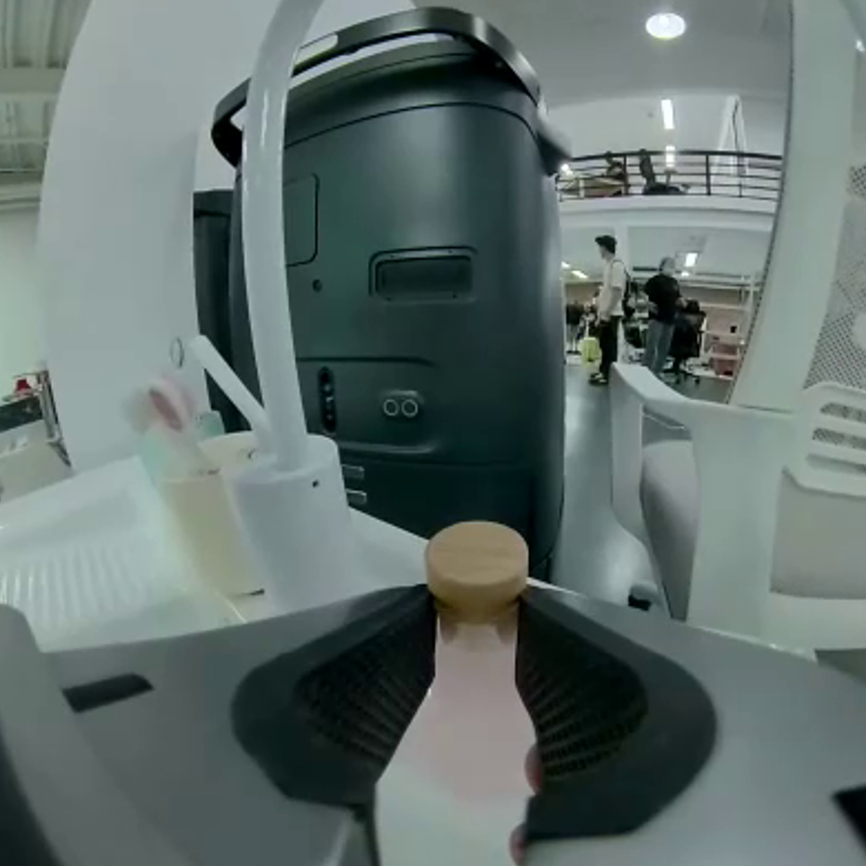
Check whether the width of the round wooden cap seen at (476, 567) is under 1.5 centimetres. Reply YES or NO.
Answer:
NO
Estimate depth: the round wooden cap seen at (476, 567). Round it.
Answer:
Measured from the camera, the round wooden cap seen at (476, 567) is 10 centimetres away.
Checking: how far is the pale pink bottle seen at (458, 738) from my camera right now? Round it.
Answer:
The range from the camera to the pale pink bottle seen at (458, 738) is 11 centimetres.
